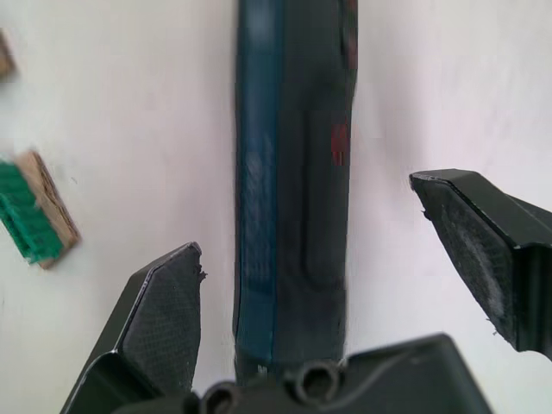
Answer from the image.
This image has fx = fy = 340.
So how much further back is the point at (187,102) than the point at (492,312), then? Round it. about 6 cm
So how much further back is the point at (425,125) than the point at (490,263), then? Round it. about 6 cm
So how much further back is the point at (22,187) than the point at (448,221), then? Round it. about 5 cm
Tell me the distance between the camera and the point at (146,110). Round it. about 13 cm
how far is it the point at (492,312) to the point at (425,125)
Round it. about 8 cm
